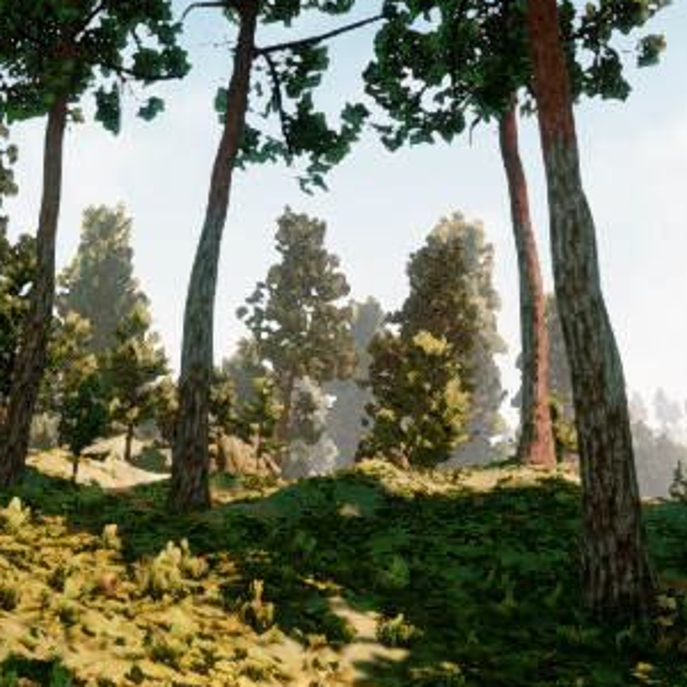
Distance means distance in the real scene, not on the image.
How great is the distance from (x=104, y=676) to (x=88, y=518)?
20.4 ft

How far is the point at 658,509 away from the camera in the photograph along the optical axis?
59.5 ft

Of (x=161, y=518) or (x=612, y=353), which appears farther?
(x=161, y=518)

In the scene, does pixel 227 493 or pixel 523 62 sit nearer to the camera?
pixel 523 62

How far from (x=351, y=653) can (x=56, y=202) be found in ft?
40.9

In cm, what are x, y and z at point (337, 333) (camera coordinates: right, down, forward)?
(-111, -141, 7812)

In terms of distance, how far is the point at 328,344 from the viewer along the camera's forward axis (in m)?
73.2

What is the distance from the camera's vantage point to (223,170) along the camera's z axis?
63.0 feet

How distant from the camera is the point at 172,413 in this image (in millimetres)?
52072

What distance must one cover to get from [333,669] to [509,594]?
3517 millimetres

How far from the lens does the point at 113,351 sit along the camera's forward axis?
1851 inches

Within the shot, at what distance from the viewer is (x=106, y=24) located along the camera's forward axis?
19533 millimetres

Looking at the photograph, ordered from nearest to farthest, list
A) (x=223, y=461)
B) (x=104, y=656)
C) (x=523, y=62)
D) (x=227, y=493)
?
1. (x=104, y=656)
2. (x=523, y=62)
3. (x=227, y=493)
4. (x=223, y=461)

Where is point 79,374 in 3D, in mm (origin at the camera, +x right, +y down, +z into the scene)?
(-20836, 2351, 55355)

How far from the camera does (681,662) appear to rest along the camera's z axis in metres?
9.83

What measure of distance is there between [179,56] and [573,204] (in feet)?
42.8

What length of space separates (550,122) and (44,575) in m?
11.0

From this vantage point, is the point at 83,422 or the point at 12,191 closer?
the point at 83,422

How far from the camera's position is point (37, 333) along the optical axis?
16.5 m

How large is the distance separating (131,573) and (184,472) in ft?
24.2

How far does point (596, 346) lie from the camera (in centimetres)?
1216

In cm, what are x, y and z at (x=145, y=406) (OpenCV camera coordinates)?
(-1320, 402, 4741)

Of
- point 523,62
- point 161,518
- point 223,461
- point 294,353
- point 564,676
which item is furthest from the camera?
point 294,353
